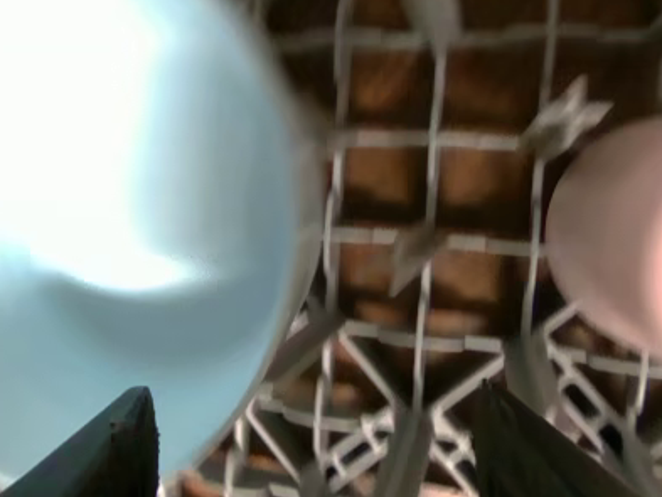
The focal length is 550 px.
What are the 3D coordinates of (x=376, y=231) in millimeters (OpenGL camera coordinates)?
(17, 7, -213)

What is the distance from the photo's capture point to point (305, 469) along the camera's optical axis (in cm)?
23.3

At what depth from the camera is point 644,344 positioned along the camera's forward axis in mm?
127

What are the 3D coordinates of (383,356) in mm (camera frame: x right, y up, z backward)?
(21, -43, -222)

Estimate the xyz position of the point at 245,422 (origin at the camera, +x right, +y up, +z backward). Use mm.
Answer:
(-37, -75, -239)

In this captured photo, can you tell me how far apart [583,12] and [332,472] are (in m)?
0.200

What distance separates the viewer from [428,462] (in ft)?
0.658

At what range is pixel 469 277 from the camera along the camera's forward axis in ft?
0.687

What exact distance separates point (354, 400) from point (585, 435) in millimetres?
86

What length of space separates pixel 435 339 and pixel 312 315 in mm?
50

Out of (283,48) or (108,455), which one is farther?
(283,48)

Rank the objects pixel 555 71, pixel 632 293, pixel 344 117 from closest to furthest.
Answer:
pixel 632 293, pixel 555 71, pixel 344 117

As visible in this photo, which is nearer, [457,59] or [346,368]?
[457,59]

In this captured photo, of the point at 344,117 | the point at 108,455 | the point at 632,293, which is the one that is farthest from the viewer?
the point at 344,117

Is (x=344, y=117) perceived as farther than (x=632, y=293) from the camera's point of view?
Yes

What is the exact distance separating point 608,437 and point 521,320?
0.166ft

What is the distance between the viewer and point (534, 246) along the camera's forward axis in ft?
0.633

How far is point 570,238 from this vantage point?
0.159 meters

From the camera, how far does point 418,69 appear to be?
207mm

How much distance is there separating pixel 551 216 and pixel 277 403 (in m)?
0.132

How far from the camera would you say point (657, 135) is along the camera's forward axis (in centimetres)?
12.6

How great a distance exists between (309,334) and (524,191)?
0.100 m

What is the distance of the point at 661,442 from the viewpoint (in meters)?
0.191
